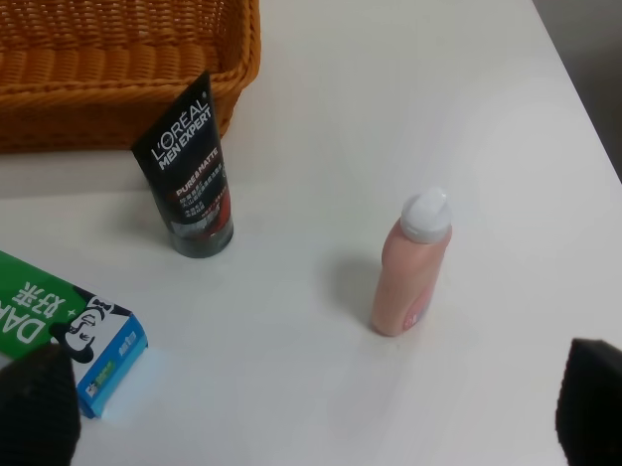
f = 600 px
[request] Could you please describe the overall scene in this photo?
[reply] A white tabletop holds a black L'Oréal Men Expert tube, a pinkish bottle with a white cap, and a green and blue box with a cartoon figure on it. A brown woven basket sits at the upper left. Dark gripper fingers are visible at the lower left and right edges.
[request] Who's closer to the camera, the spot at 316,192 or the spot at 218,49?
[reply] the spot at 316,192
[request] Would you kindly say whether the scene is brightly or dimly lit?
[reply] Brightly lit
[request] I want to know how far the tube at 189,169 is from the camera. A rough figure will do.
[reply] 381 mm
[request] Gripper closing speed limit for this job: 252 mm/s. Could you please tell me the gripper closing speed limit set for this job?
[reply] 252 mm/s
